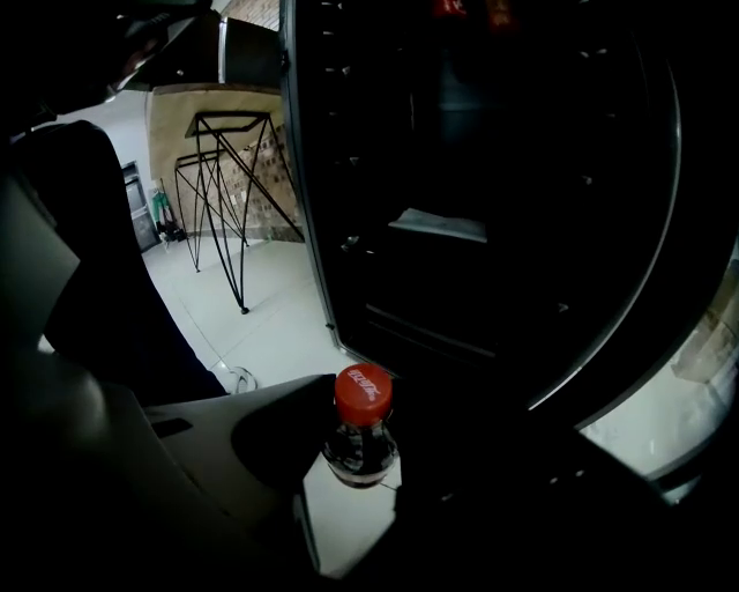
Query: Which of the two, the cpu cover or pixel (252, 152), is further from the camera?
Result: no cpu cover visible
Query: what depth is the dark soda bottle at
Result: 8.2 centimeters
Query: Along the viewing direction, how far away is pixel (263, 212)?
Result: 120.4 centimeters
